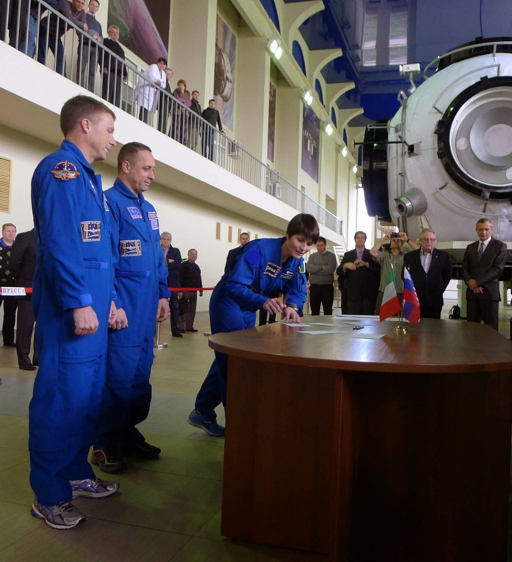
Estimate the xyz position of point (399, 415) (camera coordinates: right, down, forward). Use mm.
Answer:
(581, 544, 2137)

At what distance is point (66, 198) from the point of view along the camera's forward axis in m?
2.11

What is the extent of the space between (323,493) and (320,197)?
2680 cm

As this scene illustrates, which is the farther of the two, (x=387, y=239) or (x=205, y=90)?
(x=205, y=90)

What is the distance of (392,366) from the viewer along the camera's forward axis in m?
1.68

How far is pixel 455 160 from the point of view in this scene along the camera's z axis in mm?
4887

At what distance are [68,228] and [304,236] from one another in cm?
129

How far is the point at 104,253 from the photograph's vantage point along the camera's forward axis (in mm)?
2297

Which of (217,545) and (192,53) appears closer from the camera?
(217,545)

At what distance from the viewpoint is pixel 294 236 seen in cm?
292

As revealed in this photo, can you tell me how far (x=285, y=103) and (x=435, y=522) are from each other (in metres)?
22.6

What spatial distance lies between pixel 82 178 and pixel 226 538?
1584 mm

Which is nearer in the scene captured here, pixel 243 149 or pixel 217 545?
pixel 217 545

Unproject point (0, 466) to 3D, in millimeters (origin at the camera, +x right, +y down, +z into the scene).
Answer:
(-1353, 979, 2799)

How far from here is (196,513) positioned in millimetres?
2336

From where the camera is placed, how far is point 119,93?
1015 centimetres

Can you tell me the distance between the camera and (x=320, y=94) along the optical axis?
26172mm

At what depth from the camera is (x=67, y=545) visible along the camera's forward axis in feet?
6.66

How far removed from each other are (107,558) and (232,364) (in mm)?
839

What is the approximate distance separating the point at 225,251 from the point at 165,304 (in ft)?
49.5

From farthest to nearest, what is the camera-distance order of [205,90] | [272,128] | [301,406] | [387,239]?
[272,128] > [205,90] > [387,239] > [301,406]

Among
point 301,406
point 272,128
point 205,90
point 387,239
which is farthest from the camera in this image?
point 272,128

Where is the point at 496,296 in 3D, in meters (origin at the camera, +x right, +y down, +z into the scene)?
(2.69, 0.17, 5.90)
